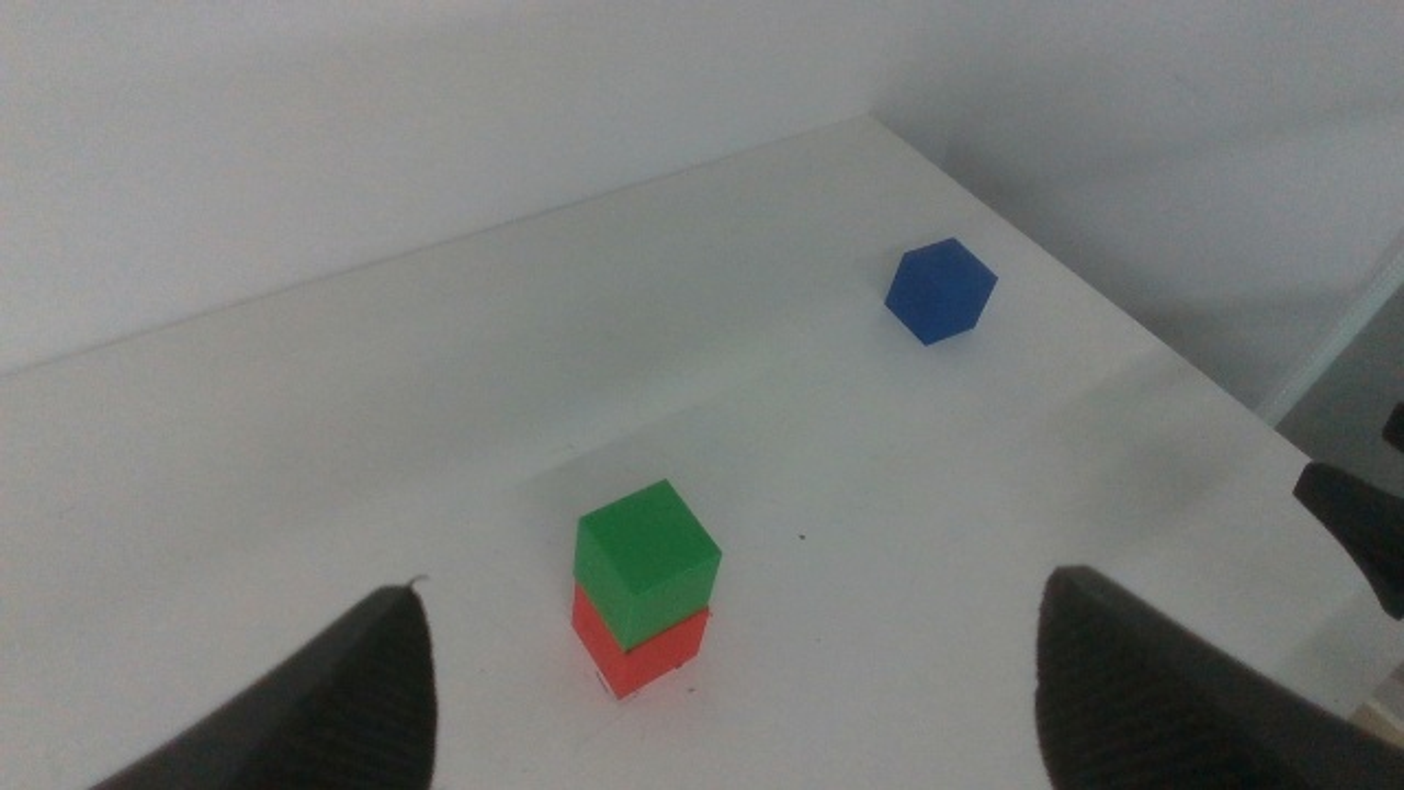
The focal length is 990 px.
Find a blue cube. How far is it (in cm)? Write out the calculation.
Pixel: (944, 284)
Edge pixels: (905, 324), (973, 255)
Span in pixels = √((973 − 905)² + (324 − 255)²) = 97 px
Actual span ≈ 6.8 cm
Distance from the camera = focal length × actual span / span in pixels = 990 × 6.8 / 97 = 69.4 cm
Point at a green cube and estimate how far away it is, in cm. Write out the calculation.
Pixel: (646, 549)
Edge pixels: (610, 505), (682, 618)
Span in pixels = √((682 − 610)² + (618 − 505)²) = 134 px
Actual span ≈ 6.5 cm
Distance from the camera = focal length × actual span / span in pixels = 990 × 6.5 / 134 = 48.0 cm
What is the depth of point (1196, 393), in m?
0.691
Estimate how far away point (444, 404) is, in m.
0.622
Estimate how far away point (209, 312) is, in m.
0.651
